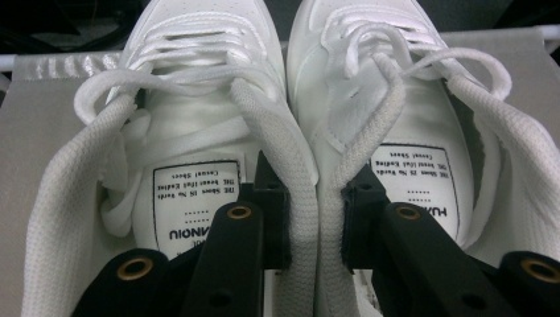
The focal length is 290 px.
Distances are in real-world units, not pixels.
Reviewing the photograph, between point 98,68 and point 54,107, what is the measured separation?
0.046m

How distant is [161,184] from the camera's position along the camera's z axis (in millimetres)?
133

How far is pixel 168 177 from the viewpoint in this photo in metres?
0.135

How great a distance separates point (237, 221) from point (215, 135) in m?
0.081

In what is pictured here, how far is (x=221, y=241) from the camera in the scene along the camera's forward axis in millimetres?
64

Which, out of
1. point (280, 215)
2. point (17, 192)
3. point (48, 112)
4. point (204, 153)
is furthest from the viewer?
point (48, 112)

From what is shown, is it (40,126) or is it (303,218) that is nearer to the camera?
(303,218)

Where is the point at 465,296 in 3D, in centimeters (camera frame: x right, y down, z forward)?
(3.2, 2.4, 5.0)

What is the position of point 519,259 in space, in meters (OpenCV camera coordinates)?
(0.051, 0.021, 0.060)

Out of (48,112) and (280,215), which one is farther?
(48,112)

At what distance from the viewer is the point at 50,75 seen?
0.228m

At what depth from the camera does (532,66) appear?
243 mm

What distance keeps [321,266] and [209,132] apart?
0.087 meters

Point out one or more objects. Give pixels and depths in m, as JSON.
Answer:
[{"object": "white sneakers", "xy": [370, 132], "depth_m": 0.090}]

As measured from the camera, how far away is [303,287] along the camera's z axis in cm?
8.5

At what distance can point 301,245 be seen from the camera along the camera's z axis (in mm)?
85

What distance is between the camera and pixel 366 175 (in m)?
0.090

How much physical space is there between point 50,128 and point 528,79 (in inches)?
15.31
